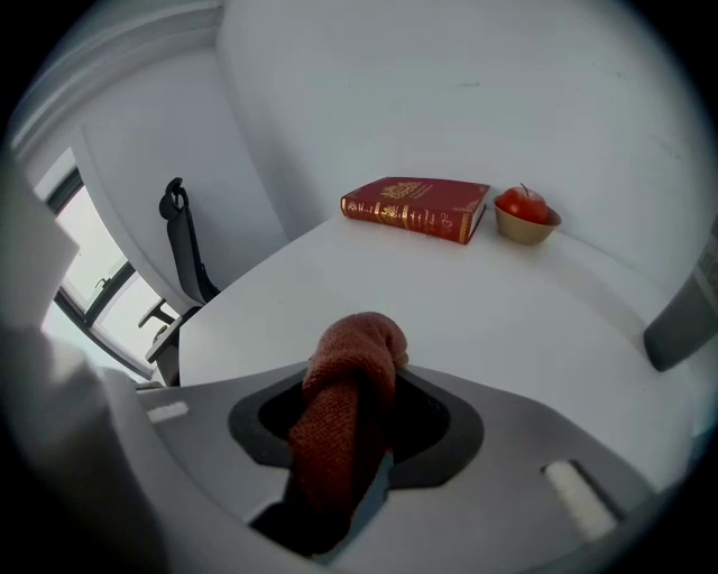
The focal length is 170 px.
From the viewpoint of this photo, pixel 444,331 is 5.9 inches away.
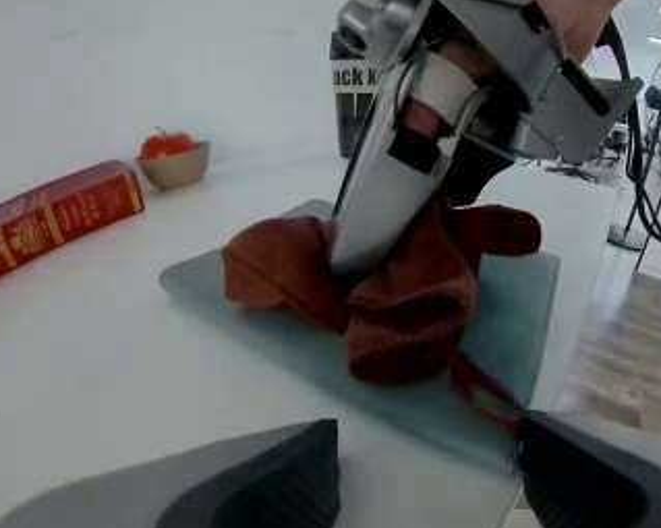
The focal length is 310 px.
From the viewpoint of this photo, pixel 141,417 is 5.1 inches away.
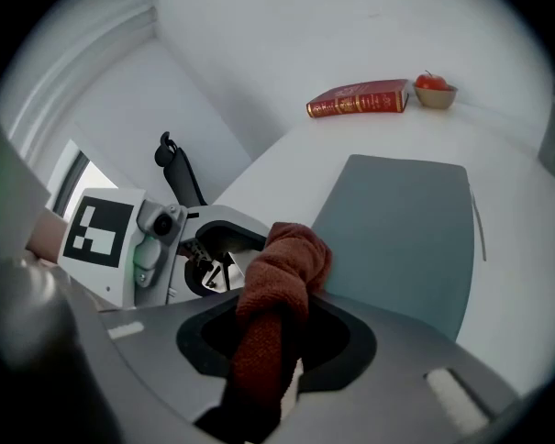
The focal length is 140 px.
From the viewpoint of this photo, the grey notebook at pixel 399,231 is 3.9 inches away.
